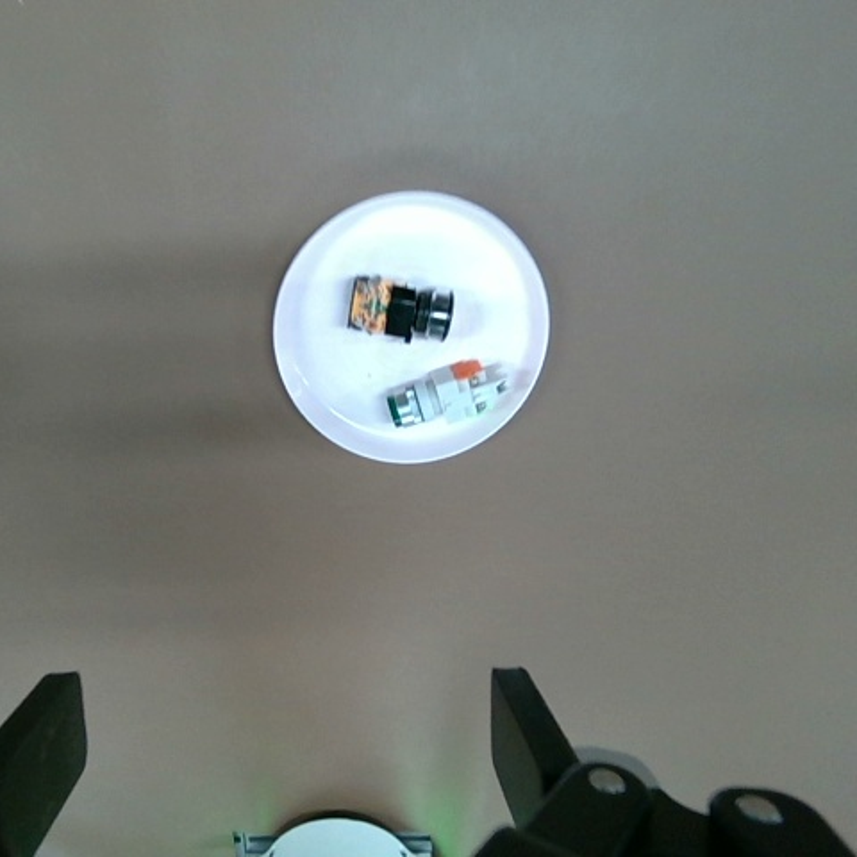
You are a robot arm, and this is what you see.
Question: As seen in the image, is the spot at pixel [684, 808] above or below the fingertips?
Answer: Below.

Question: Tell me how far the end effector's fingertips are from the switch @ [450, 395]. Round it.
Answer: Roughly 32 centimeters.

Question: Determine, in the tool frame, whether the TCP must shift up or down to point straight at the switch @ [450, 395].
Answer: Up.

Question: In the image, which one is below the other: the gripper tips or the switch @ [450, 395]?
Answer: The gripper tips.

